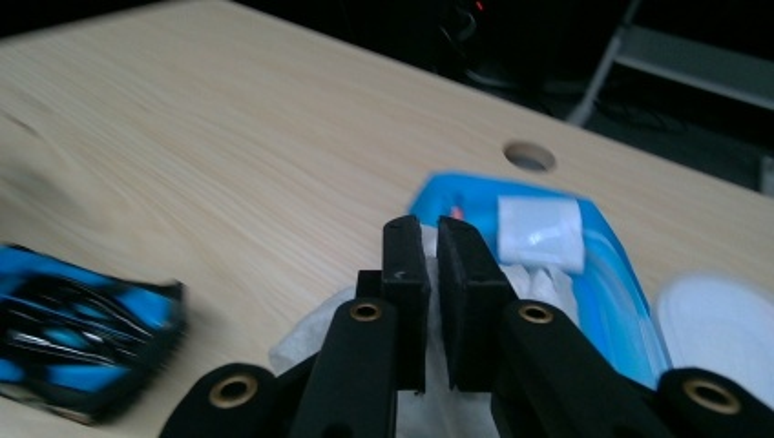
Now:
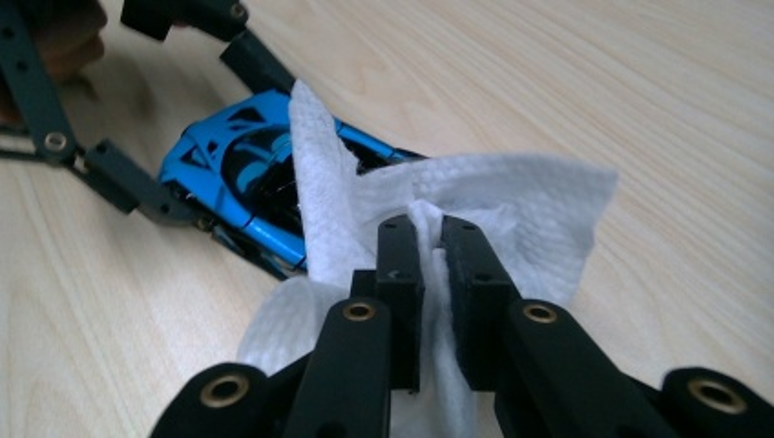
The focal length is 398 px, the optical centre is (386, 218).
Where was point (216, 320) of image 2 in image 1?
out of view
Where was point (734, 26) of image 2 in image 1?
[386, 136]
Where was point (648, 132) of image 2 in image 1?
[317, 220]
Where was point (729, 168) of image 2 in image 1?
[363, 235]
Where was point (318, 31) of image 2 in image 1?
[70, 183]
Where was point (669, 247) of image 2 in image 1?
[315, 297]
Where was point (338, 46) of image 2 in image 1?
[87, 193]
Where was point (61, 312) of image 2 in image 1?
out of view
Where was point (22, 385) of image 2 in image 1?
out of view
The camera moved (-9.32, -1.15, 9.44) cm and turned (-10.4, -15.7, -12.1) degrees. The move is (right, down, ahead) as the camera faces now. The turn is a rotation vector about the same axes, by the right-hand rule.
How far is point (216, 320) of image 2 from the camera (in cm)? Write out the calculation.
Same point in image 1: out of view, so can't triangulate
Estimated depth ≈ 14.1 cm
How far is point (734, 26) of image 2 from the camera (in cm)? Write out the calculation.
Same point in image 1: (386, 136)
Lens distortion: small
With the camera's turn undone = (386, 136) rotated by (10.4, 15.7, 12.1) degrees = (528, 66)
Disparity in x = 528 − 734 = -206 px
Pixels from centre = 528 − 386 = 142 px
Depth = (focal length × move right − pixels from centre × move ahead) ÷ disparity = (398 × (-9.32) − 142 × 9.44) ÷ (-206) = (-3709.36 − 1340.48) ÷ (-206) = -5049.84 ÷ (-206) = 24.5 cm
